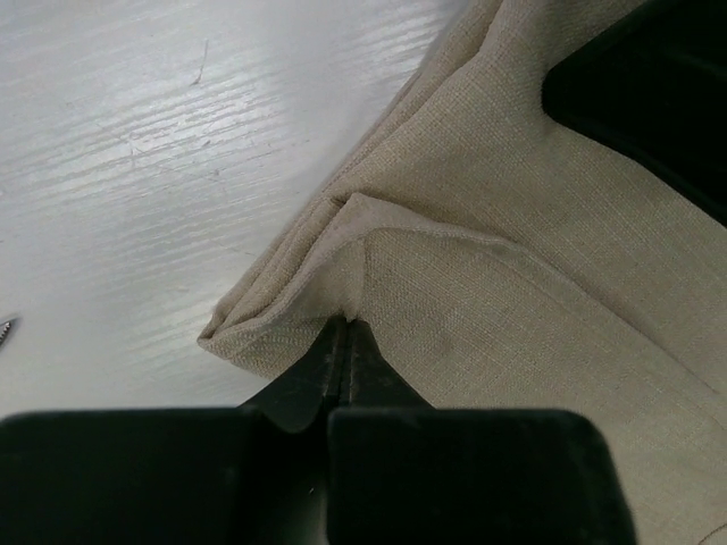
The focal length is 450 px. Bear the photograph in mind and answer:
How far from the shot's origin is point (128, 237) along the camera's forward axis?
14.0cm

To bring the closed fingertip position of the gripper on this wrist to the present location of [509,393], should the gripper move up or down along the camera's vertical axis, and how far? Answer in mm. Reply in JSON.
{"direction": "down", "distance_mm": 27}

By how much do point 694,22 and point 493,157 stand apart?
5.8 cm

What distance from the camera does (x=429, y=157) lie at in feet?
0.428

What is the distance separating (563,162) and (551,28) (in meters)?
0.038

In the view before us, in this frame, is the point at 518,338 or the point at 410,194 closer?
the point at 410,194

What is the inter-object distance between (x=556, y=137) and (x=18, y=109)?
0.156 meters

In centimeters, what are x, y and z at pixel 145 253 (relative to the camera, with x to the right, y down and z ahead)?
(-7.1, -0.8, 14.2)

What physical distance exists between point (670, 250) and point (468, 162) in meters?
0.080

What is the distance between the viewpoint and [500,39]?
0.390 feet

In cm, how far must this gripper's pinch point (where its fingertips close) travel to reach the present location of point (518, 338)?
6.1

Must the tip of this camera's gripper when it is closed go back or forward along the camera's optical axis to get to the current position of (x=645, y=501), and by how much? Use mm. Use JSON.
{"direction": "forward", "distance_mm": 47}

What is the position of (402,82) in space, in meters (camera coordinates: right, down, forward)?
(0.011, -0.058, 0.130)

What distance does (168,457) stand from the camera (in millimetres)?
32

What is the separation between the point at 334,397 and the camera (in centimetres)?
8.3

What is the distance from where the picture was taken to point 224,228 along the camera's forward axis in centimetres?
14.2

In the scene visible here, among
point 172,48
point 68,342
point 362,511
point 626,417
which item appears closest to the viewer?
point 362,511

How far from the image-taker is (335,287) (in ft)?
0.468

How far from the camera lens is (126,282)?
14.5 centimetres

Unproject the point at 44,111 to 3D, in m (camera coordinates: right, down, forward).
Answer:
(-0.091, -0.047, 0.125)

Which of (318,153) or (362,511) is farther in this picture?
(318,153)

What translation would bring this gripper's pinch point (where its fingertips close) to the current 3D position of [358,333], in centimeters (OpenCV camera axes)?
(0.3, -0.1, -2.3)

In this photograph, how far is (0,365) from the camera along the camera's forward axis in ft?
0.499

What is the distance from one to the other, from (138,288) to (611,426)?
7.31 inches

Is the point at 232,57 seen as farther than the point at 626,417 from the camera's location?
No

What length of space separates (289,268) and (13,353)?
0.102 m

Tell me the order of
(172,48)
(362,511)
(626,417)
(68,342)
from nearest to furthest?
(362,511)
(172,48)
(68,342)
(626,417)
